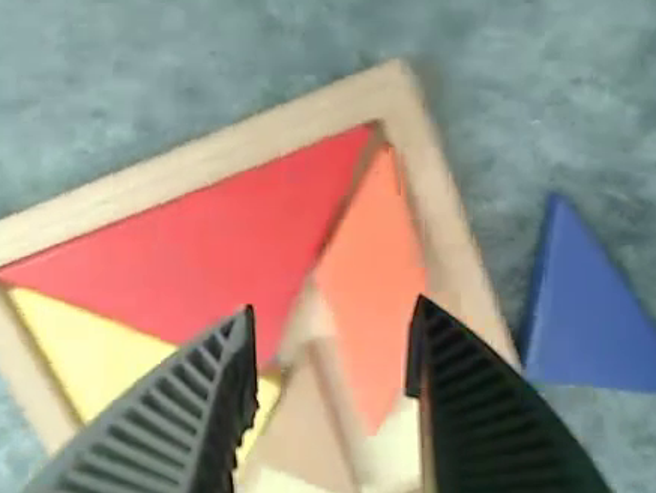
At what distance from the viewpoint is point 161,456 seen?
89 mm

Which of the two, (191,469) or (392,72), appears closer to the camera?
(191,469)

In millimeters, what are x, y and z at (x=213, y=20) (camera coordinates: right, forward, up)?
(-25, 148, 49)

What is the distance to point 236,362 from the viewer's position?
108 millimetres

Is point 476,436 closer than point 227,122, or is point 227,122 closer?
point 476,436

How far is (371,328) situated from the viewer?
0.158 meters

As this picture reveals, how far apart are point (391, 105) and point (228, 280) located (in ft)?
0.173

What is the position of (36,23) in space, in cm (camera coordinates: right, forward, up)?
(-6.2, 14.4, 4.7)

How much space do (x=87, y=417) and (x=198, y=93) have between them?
0.083 metres

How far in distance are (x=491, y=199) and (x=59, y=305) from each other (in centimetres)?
10.5

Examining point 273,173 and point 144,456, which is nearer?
point 144,456

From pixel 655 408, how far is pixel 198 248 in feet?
0.413

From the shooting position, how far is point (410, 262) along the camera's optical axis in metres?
0.152

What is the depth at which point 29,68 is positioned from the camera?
0.148 meters

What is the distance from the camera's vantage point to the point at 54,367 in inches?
6.43

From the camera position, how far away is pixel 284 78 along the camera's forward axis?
153mm

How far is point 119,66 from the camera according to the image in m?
0.149

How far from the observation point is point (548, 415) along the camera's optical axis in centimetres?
9.6

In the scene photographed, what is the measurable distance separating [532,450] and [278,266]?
7.8cm

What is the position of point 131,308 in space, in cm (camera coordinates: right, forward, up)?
(-4.5, 15.7, -1.4)

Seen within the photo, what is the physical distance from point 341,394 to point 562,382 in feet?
0.183
